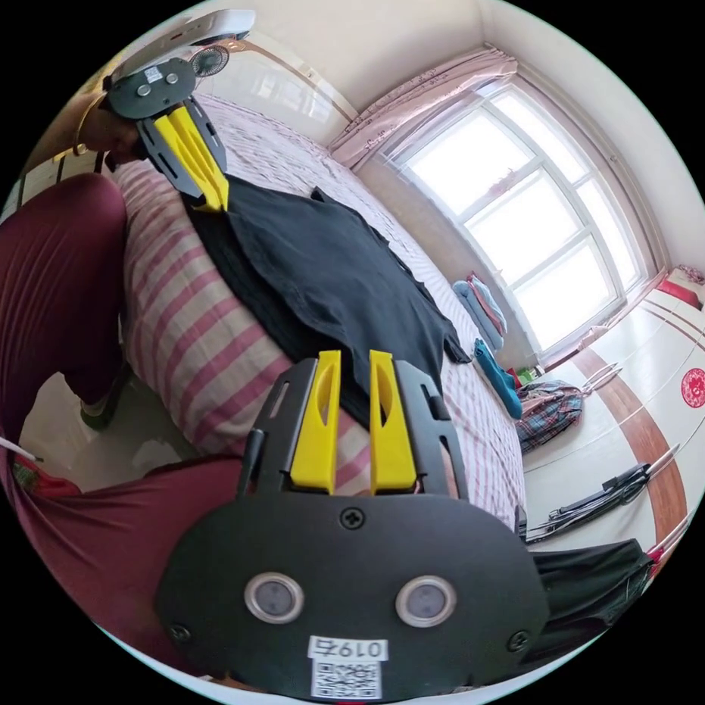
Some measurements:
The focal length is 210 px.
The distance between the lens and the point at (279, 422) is 8cm.
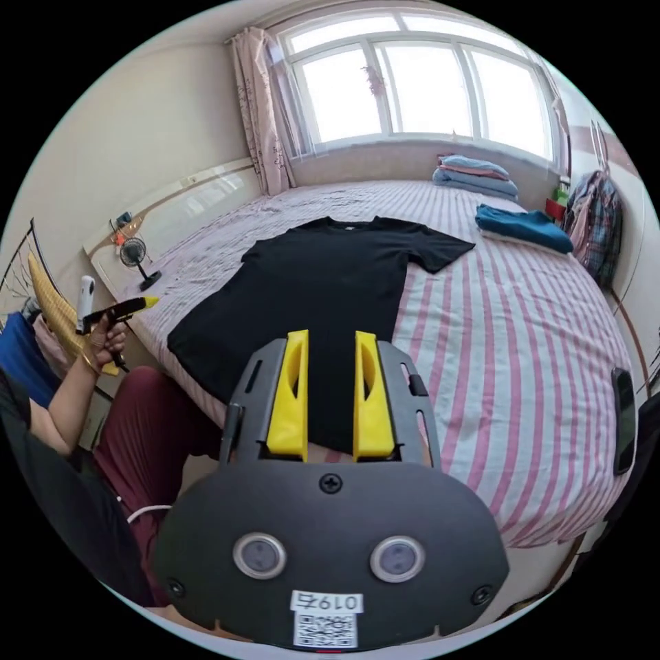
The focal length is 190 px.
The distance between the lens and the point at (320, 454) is 21cm.
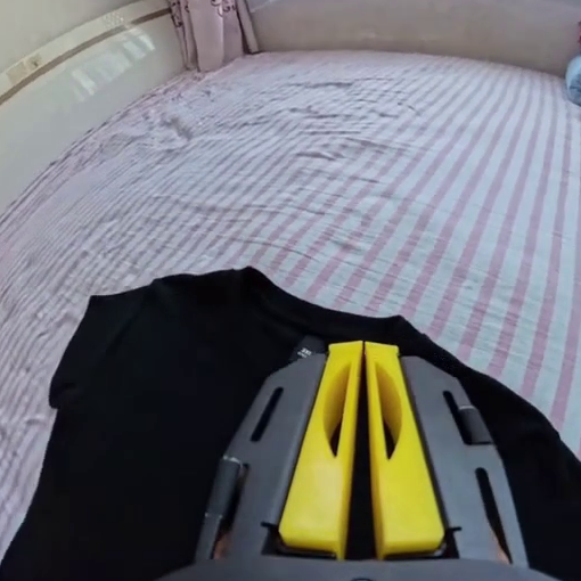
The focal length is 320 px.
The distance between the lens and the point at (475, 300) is 36cm.
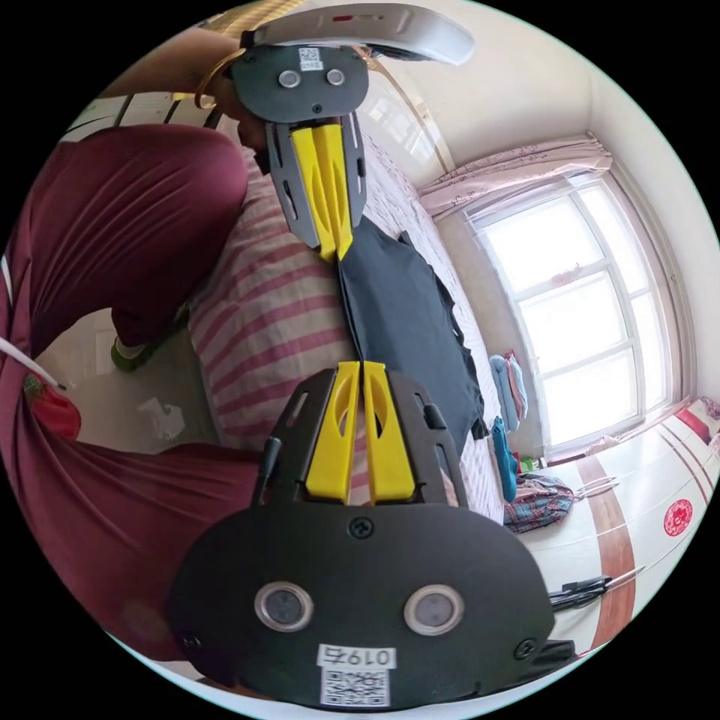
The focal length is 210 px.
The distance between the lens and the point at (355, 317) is 23cm.
